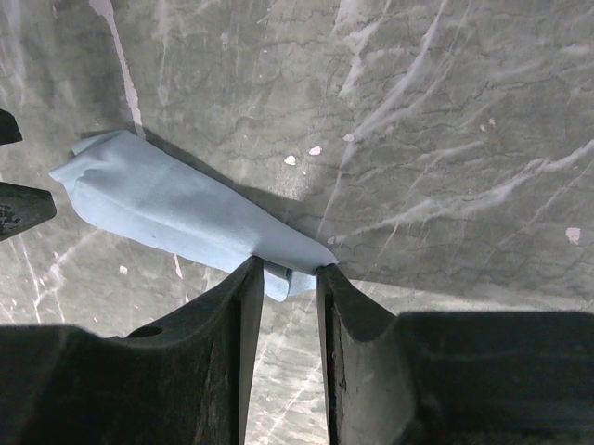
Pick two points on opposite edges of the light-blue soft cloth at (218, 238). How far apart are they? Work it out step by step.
Real size ≈ 12.0 cm
Endpoints: (74, 158), (308, 289)
Apparent size = √((308 - 74)² + (289 - 158)²) = 268 px
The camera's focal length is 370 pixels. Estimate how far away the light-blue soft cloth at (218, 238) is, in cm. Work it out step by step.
Depth = focal length · real size / apparent size = 370 · 12.0 / 268 = 16.6 cm
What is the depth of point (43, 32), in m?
0.149
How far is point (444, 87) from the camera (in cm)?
10.3
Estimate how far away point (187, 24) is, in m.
0.123
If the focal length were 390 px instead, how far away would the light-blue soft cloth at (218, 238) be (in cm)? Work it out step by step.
Depth = focal length · real size / apparent size = 390 · 12.0 / 268 = 17.5 cm
